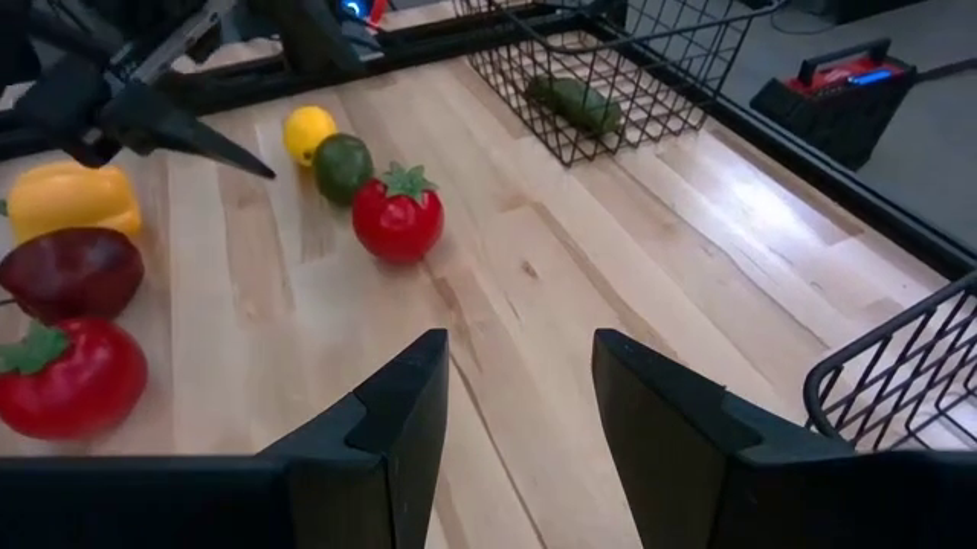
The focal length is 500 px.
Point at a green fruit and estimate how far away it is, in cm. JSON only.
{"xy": [341, 159], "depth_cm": 41.8}
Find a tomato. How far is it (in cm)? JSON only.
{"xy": [72, 378], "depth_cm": 26.7}
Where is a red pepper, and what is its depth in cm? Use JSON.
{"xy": [72, 272], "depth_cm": 32.7}
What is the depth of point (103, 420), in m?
0.282
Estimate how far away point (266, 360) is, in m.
0.335
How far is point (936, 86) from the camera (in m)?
2.131
